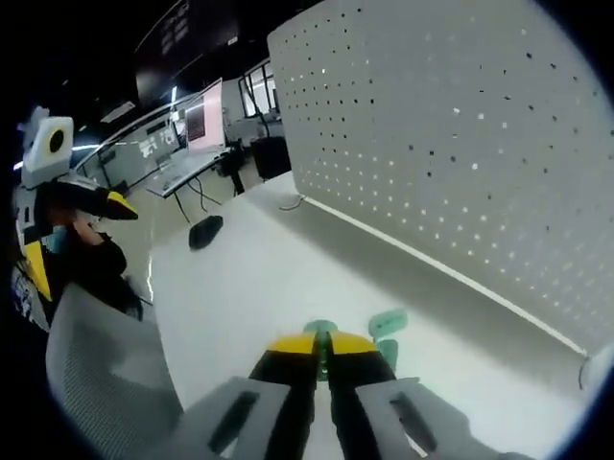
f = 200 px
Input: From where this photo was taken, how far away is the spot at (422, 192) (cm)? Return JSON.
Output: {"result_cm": 22.2}
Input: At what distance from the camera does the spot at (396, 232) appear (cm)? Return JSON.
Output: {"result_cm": 29.2}
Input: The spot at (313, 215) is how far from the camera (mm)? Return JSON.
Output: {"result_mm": 404}
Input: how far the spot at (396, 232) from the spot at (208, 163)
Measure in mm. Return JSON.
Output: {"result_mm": 555}
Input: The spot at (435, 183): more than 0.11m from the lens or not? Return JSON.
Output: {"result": true}
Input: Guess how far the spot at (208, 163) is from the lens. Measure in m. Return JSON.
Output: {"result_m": 0.525}
